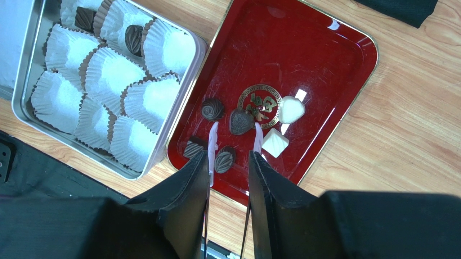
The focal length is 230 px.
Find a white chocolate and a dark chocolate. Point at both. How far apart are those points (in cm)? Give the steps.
White chocolate: pixel (276, 142), depth ≈ 27.4 cm
Dark chocolate: pixel (211, 104), depth ≈ 27.6 cm
Gap in the image plane ≈ 8.8 cm
Depth gap = 27.6 − 27.4 = 0.2 cm
Distance = √(gap in the image plane² + depth gap²) = √(8.8² + 0.2²) = 8.8 cm
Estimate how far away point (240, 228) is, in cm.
32.8
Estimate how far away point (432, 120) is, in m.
0.259
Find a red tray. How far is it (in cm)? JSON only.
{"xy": [283, 48], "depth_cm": 26.3}
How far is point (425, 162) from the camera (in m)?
0.270
